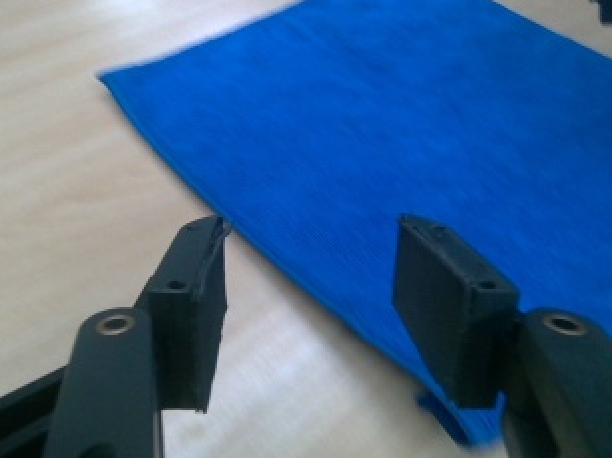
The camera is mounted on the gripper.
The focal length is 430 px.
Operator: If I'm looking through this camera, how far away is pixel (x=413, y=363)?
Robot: 17.4 centimeters
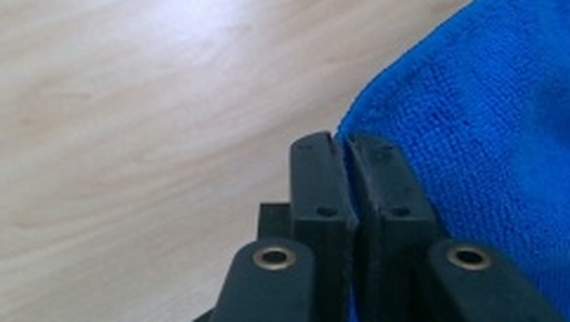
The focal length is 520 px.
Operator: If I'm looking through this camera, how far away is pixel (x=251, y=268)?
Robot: 6.9 centimeters
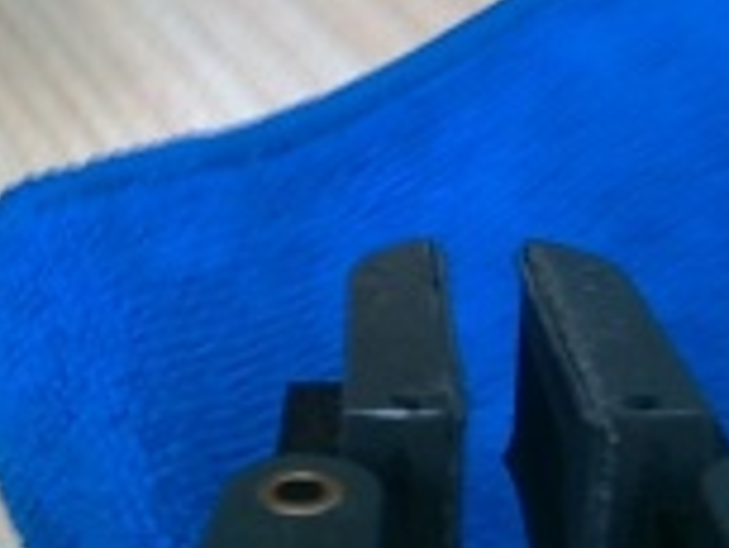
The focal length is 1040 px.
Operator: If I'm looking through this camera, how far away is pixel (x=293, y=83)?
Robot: 17.2 centimeters
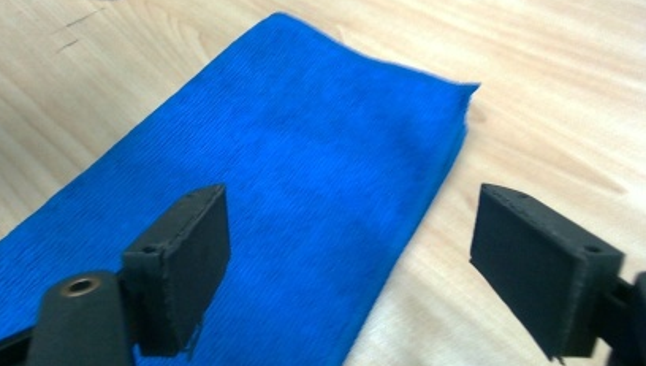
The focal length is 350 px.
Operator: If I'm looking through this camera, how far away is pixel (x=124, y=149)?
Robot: 18.3 centimeters
